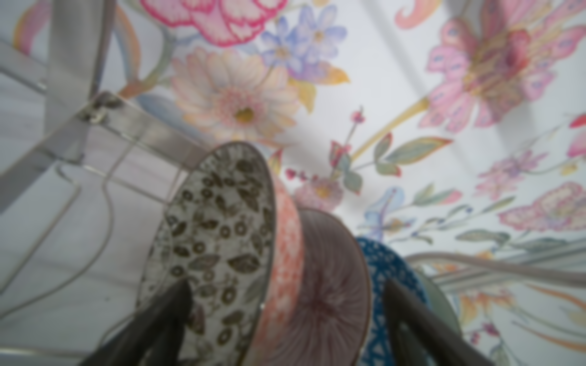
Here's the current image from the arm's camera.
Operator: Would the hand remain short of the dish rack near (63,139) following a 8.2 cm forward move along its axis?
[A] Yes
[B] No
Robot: [B]
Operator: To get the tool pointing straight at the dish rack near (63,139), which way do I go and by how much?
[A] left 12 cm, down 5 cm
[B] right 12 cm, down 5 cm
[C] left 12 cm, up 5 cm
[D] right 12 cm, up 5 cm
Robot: [C]
